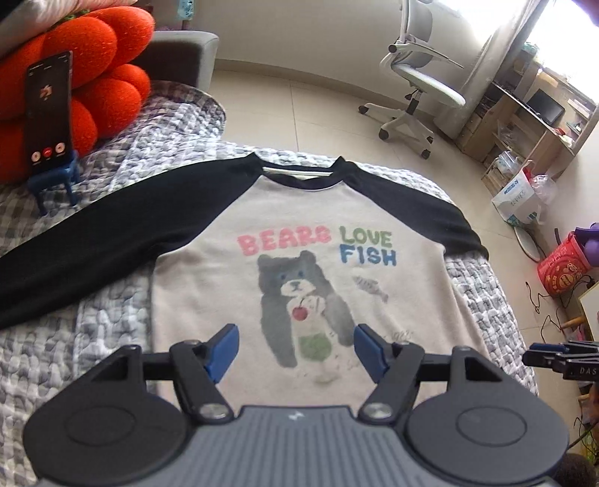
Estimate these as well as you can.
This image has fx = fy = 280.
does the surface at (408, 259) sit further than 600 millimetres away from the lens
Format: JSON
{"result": false}

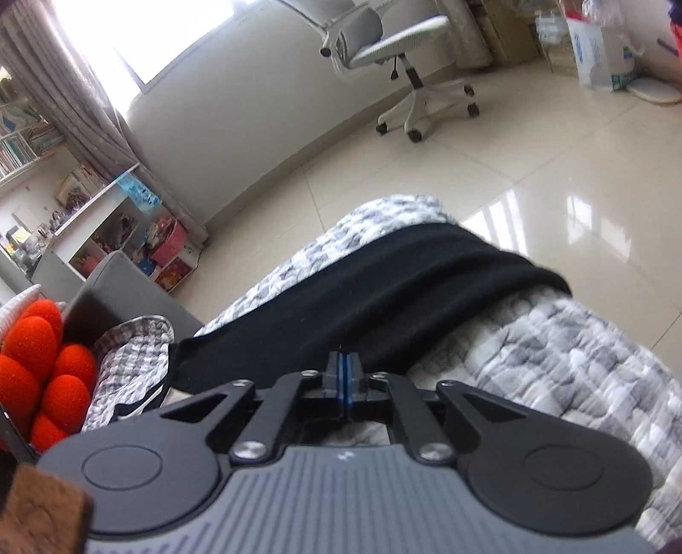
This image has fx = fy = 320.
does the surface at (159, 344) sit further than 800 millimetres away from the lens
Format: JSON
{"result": false}

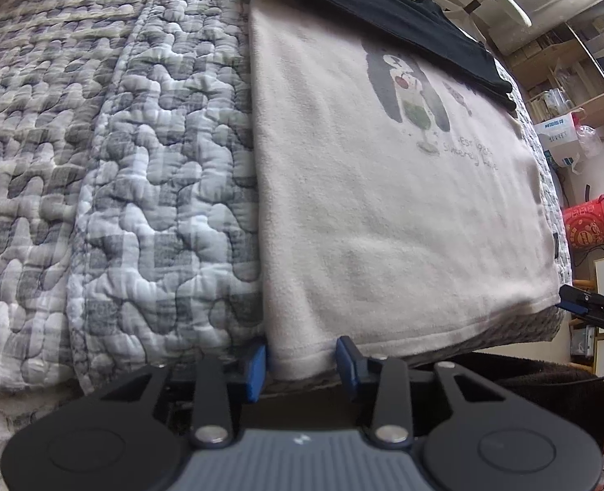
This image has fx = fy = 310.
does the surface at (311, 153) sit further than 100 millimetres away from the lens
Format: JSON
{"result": true}

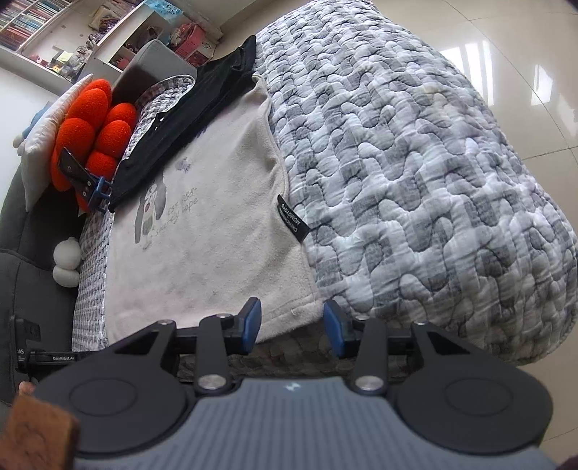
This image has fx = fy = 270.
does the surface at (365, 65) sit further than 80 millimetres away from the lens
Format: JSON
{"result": true}

